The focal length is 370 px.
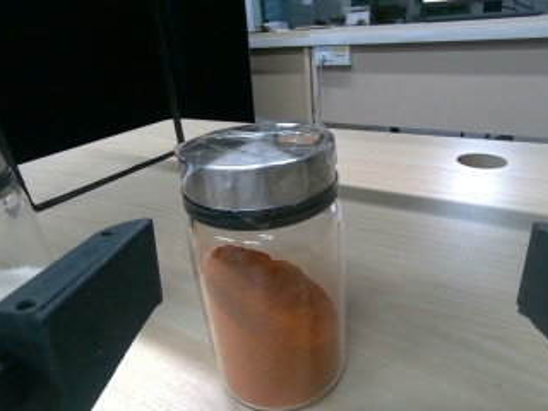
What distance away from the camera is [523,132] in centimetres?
139.5

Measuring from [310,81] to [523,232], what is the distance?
64.73 inches

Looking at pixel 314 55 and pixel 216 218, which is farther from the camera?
pixel 314 55

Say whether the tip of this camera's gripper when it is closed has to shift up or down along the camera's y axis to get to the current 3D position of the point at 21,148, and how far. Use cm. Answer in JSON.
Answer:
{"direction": "up", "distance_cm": 15.4}

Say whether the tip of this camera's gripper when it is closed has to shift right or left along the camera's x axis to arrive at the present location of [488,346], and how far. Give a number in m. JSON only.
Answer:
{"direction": "right", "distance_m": 0.119}

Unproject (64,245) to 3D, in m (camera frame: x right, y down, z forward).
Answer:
(-0.216, 0.042, 0.403)

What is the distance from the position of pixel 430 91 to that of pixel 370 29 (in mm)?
412

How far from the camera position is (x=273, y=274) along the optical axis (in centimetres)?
16.7

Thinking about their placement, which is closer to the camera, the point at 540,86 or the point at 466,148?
the point at 466,148

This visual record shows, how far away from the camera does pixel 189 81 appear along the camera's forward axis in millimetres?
1402

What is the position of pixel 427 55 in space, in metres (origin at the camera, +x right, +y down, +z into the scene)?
(0.638, -0.624, 1.497)

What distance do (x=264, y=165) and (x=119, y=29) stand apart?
120.8cm

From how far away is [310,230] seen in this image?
0.164 meters

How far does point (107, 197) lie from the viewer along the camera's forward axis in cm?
51.2

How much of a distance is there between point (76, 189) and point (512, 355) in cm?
55.5

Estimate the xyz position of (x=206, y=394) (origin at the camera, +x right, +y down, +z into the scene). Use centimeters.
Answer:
(-3.9, 11.0, 21.8)

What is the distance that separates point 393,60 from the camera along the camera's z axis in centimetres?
158.9

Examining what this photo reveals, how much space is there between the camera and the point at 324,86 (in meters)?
1.838

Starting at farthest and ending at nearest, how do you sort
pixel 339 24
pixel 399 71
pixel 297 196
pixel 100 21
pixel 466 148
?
pixel 339 24 > pixel 399 71 > pixel 100 21 > pixel 466 148 > pixel 297 196

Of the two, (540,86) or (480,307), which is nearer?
(480,307)

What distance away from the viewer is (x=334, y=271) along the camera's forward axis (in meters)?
0.185

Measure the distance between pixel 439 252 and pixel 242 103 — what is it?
55.92 inches

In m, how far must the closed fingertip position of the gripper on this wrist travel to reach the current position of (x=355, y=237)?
0.260

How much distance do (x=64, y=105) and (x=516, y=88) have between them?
1.540 metres

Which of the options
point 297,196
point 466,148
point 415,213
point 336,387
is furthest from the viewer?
point 466,148

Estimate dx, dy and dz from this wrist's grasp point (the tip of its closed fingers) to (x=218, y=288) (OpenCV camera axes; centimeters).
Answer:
(-4.3, 3.3, 6.6)

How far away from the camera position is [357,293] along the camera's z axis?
0.937ft
